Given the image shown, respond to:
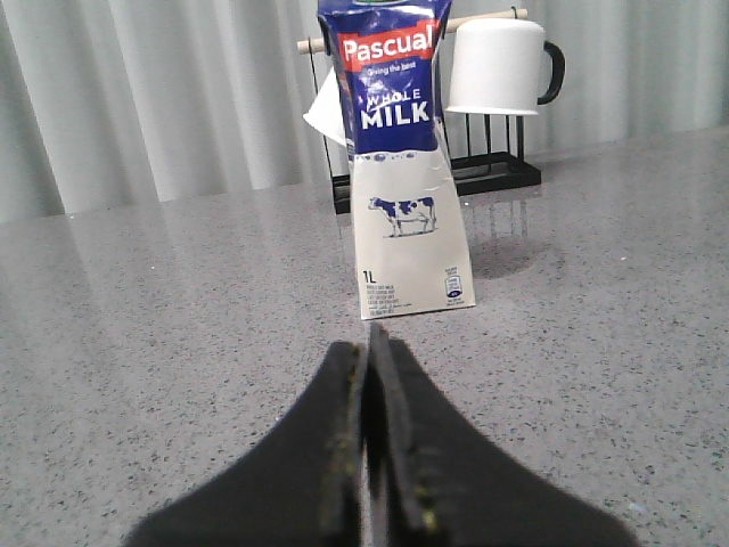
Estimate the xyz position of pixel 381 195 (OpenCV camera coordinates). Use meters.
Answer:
(0.009, -0.030, 0.322)

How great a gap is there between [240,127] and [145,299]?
1.227 feet

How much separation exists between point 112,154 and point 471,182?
49.7cm

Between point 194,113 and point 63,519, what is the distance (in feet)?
2.004

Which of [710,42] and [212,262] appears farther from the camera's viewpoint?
[710,42]

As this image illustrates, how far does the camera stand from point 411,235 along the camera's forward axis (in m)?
0.333

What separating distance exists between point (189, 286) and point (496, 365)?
0.276 m

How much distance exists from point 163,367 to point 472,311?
194 millimetres

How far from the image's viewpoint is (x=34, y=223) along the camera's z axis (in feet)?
2.506

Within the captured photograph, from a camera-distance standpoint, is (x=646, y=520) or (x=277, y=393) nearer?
(x=646, y=520)

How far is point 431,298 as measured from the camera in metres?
0.355

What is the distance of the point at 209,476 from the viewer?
24.6 centimetres

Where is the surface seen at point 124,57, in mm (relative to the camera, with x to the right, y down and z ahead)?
(-307, -243, 717)

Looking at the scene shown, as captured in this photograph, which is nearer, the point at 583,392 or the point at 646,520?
the point at 646,520

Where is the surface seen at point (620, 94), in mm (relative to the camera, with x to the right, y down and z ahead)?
(342, -207, 757)

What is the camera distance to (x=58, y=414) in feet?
1.015

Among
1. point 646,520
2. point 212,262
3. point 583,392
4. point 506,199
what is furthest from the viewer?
point 506,199

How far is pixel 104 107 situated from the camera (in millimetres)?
755

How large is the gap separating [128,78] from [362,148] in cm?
54.4

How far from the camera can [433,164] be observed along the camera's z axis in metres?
0.315

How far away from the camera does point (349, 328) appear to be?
357mm

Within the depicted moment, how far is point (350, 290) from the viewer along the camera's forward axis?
0.414m

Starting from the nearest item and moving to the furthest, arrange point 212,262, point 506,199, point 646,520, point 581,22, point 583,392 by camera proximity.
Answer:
point 646,520 → point 583,392 → point 212,262 → point 506,199 → point 581,22
